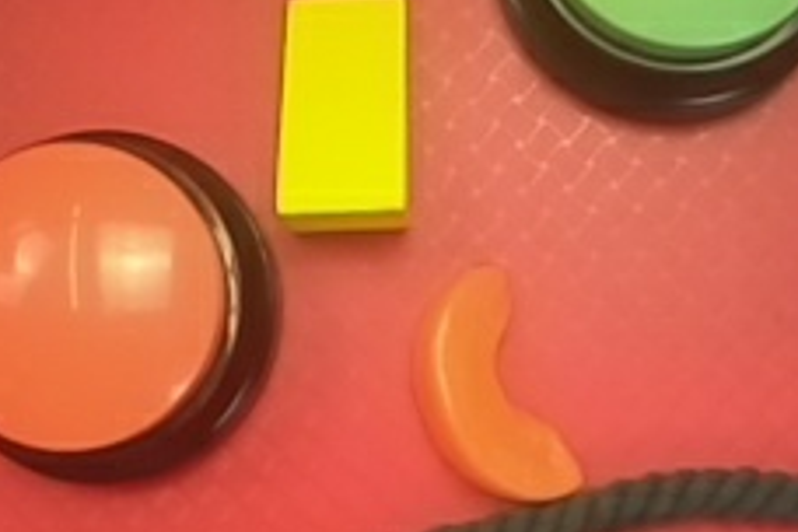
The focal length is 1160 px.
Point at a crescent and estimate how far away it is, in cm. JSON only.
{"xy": [491, 397], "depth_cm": 29.0}
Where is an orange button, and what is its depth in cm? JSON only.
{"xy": [89, 295], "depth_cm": 27.0}
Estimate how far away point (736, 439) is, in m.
0.299
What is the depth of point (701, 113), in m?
0.295
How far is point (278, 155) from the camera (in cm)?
27.9
